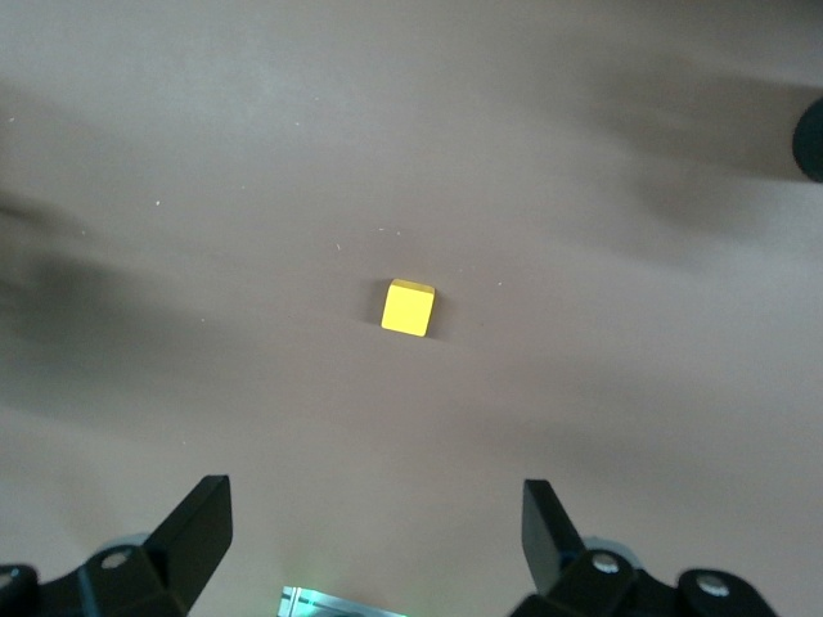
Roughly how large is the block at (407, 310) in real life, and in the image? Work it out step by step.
Actual span ≈ 5.8 cm
Opposite edges: (402, 332), (414, 282)
Span in the image = sqrt((414 - 402)^2 + (332 - 282)^2) = 51 px
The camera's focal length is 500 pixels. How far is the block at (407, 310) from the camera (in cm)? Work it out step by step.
Distance from the camera = focal length * actual span / span in the image = 500 * 5.8 / 51 = 56.9 cm
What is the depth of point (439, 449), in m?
0.631
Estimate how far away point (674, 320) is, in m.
0.580
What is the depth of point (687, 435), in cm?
60.9
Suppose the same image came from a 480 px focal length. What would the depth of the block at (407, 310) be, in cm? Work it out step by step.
Distance from the camera = focal length * actual span / span in the image = 480 * 5.8 / 51 = 54.6 cm
